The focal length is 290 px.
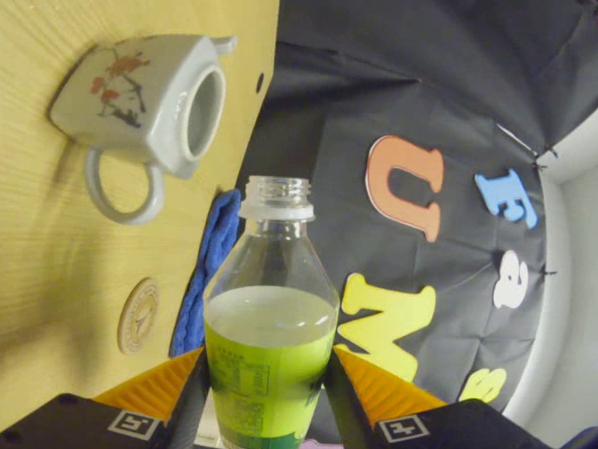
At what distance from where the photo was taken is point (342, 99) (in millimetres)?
876

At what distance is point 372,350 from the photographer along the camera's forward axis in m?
0.682

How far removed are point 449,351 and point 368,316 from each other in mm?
371

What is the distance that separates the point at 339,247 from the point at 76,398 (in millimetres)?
710

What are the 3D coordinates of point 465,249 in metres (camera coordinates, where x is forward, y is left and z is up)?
(0.867, -0.583, -0.096)

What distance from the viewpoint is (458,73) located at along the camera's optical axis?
83.6cm

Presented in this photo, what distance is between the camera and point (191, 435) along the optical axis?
0.074 metres

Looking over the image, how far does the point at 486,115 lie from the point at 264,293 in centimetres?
141.2

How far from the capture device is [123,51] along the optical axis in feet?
0.263

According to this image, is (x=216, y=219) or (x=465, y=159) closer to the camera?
(x=216, y=219)

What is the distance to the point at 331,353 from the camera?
0.129m

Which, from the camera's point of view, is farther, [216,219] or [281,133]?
[281,133]

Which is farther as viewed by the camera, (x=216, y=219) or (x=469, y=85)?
(x=469, y=85)

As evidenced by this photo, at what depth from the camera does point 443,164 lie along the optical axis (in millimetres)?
938

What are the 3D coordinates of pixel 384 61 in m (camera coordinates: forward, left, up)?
(0.883, -0.340, 0.700)

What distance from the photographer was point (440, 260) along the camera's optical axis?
825mm

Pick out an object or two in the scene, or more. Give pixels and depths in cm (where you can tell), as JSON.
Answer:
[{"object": "blue cloth", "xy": [209, 272]}, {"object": "coaster", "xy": [138, 316]}, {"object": "bottle", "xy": [272, 317], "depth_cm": 10.3}, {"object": "teapot", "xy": [147, 108], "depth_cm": 8.0}]

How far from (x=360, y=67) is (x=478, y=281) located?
977 mm
